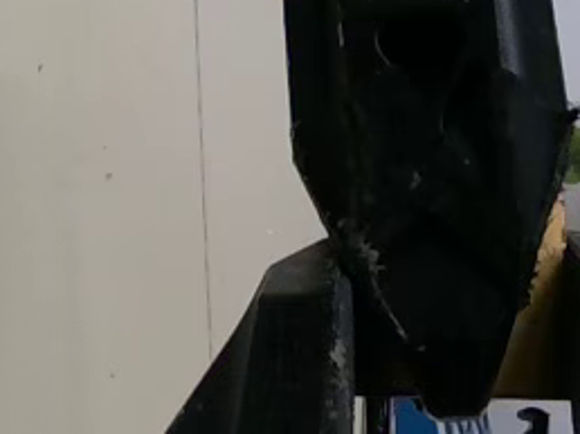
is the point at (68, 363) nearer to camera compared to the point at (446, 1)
No
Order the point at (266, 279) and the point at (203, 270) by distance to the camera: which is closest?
The point at (266, 279)
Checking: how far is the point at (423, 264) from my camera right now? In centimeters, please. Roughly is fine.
8 centimeters
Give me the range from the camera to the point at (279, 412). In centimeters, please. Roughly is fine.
7 centimeters
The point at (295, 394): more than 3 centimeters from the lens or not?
Yes
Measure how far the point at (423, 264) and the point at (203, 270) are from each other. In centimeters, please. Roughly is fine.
30 centimeters
